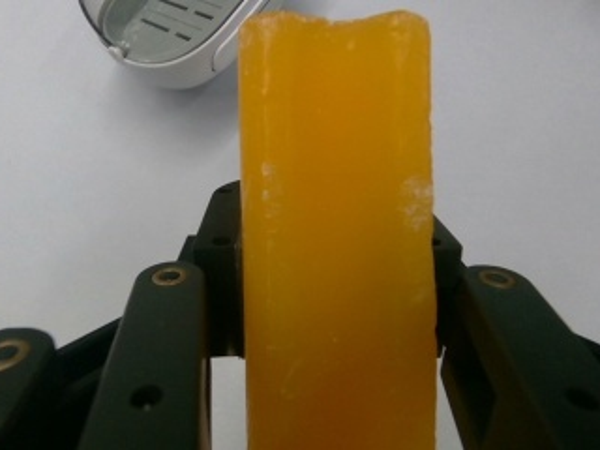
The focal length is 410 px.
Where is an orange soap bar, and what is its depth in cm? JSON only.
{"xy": [336, 158], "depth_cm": 7.2}
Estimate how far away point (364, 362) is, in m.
0.074
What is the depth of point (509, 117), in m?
0.236
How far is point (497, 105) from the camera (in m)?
0.237
